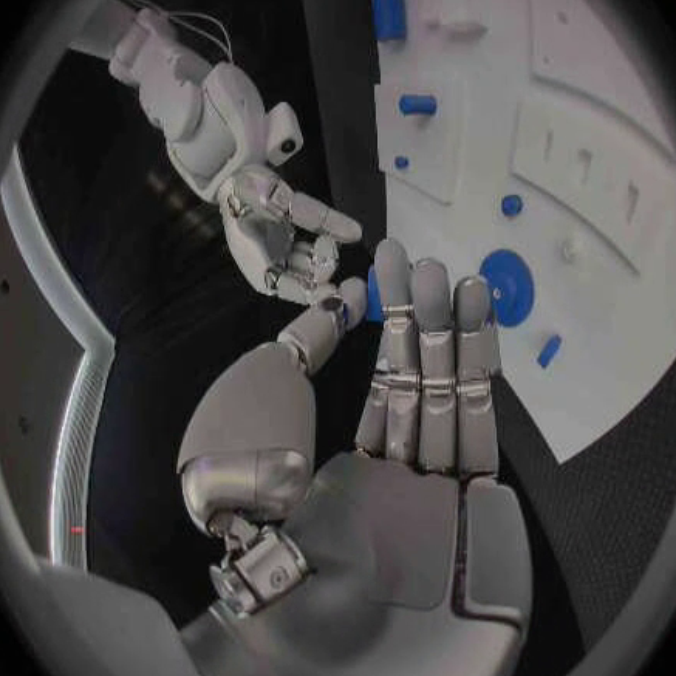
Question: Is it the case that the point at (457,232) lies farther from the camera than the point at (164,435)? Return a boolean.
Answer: False

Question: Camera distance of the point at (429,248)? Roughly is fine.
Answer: 10 inches.

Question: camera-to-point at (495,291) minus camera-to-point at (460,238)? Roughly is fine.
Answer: -2 inches.

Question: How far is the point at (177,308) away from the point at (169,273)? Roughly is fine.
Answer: 8 inches.

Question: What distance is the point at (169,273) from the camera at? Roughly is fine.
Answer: 44 inches.

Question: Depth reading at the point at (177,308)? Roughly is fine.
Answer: 46 inches.

